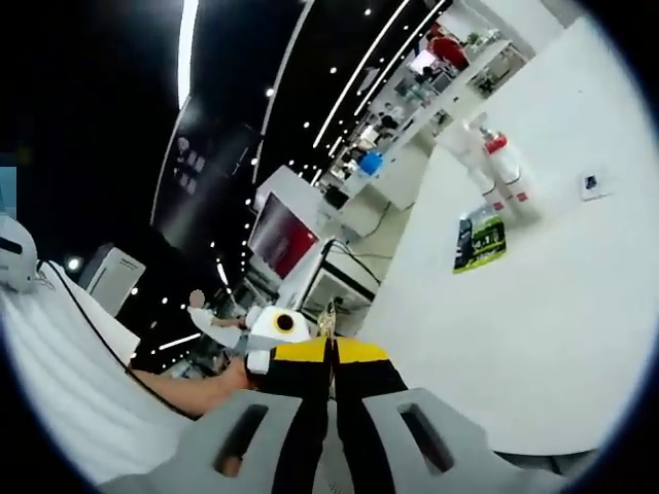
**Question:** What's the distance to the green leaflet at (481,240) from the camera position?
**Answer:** The camera is 322 mm from the green leaflet at (481,240).

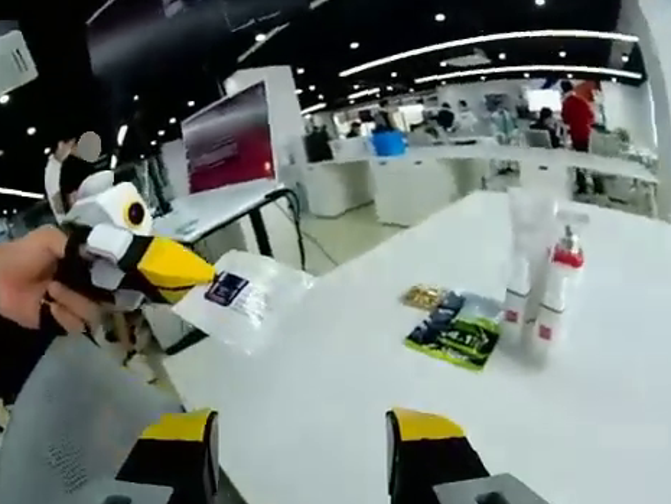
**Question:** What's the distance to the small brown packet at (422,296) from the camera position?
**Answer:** The camera is 478 mm from the small brown packet at (422,296).

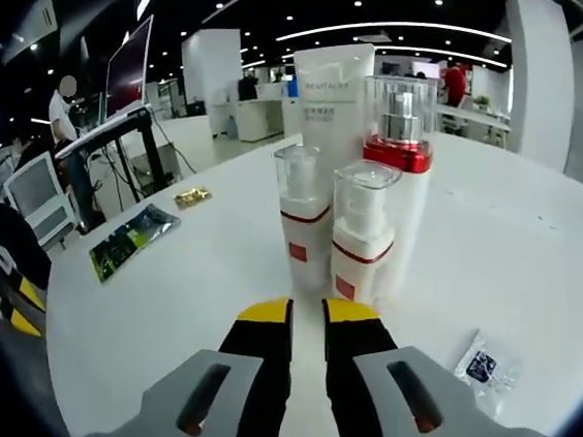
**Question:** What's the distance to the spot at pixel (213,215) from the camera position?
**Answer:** The camera is 305 mm from the spot at pixel (213,215).

